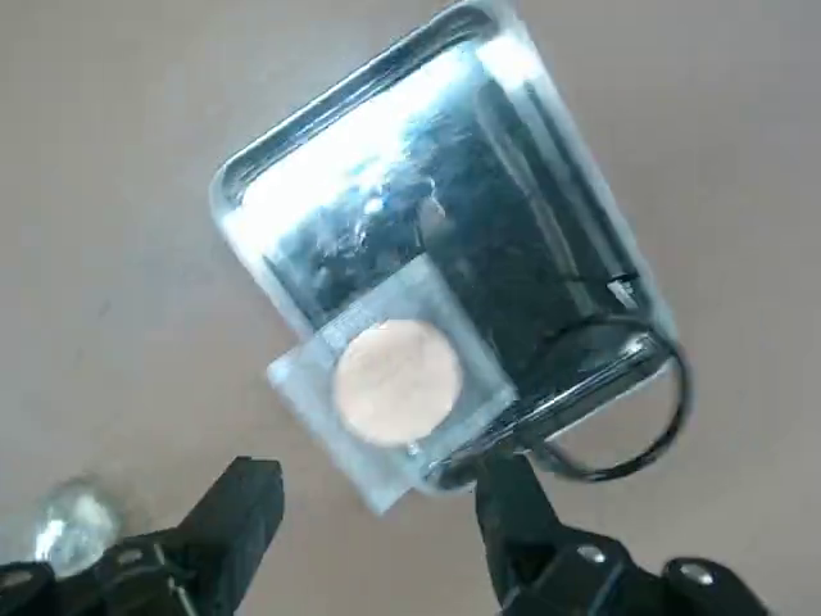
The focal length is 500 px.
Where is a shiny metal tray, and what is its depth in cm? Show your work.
Position in the image: (445, 153)
Endpoints: (341, 83), (569, 425)
Span in pixels = sqrt((569 - 341)^2 + (425 - 83)^2) = 411 px
True span: about 26.4 cm
Depth = focal length * true span / span in pixels = 500 * 26.4 / 411 = 32.1 cm
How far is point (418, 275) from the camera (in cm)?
32.7
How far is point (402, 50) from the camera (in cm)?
28.1
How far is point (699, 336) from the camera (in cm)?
34.6
